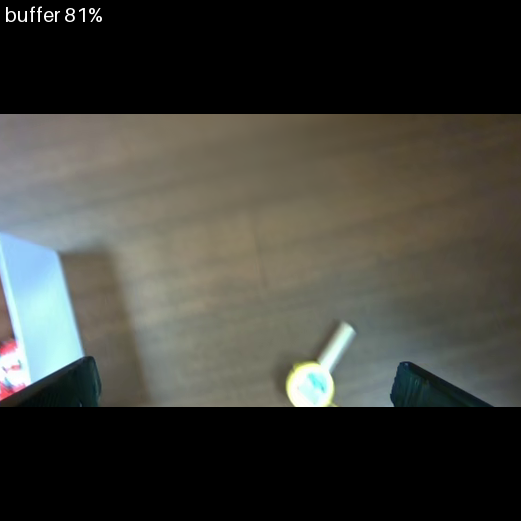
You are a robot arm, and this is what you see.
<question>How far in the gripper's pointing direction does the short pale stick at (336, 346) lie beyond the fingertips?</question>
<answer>To be level with the short pale stick at (336, 346), the gripper must still advance 18 centimetres.</answer>
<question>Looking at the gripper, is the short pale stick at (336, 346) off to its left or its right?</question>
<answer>The side of the gripper that the short pale stick at (336, 346) is on is the right.</answer>
